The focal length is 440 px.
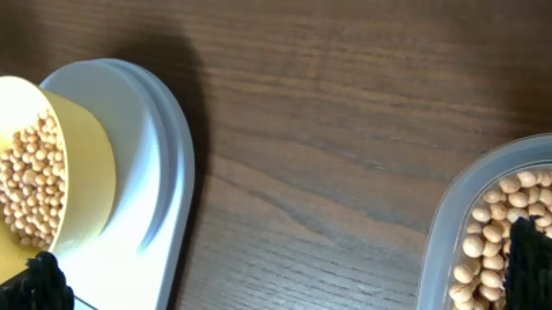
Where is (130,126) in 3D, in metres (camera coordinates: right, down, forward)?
(-0.087, -0.017, 0.262)

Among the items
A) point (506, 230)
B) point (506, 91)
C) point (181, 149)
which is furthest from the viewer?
point (181, 149)

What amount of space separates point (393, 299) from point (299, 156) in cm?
9.2

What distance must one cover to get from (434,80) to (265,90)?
0.098 m

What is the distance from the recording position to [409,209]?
232 millimetres

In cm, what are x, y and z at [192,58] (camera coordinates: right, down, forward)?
(-5.6, -6.5, 29.3)

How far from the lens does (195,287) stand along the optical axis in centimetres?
28.6

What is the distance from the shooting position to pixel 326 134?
25.2cm

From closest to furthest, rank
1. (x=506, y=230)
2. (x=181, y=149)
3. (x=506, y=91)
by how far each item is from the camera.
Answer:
(x=506, y=230)
(x=506, y=91)
(x=181, y=149)

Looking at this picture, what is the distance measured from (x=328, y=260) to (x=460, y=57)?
0.130 m

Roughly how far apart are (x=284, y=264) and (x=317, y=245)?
0.077ft

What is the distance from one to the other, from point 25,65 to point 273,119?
0.783 feet

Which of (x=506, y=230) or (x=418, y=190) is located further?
(x=418, y=190)

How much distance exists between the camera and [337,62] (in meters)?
0.251

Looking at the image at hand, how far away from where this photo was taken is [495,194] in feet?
0.515

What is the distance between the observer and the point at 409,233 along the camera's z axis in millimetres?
232

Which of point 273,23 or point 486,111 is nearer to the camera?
point 486,111

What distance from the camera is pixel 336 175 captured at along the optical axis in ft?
0.818

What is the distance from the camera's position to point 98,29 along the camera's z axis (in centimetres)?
32.9

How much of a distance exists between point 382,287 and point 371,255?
1.7 cm

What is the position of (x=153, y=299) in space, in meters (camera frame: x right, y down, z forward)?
(-0.075, 0.089, 0.275)

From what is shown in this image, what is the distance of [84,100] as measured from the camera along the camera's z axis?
27.3 cm

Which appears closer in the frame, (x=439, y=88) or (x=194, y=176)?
(x=439, y=88)
